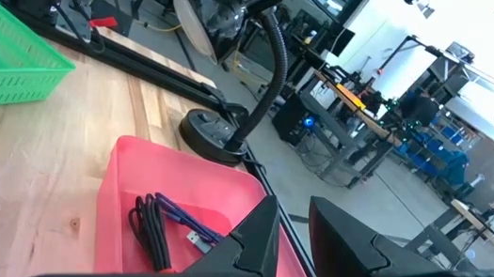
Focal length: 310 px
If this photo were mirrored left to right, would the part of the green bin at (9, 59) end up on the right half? yes
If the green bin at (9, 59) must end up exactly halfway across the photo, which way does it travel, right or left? right
